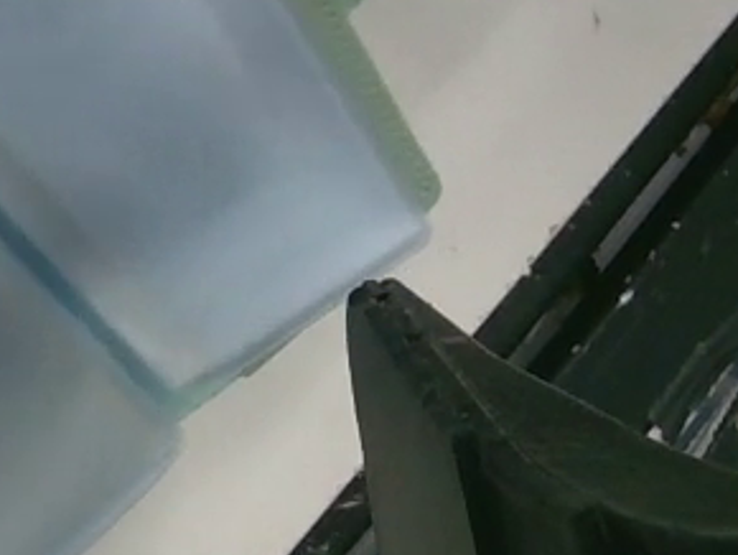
how far the surface at (281, 232) from the surface at (278, 342) 0.025 m
What's the depth to the surface at (278, 342)? 0.211 m
How far is the surface at (701, 36) away from the surface at (77, 113)? 0.182 m
How far does the surface at (416, 44) lie from the point of view of this shot? 0.218 m
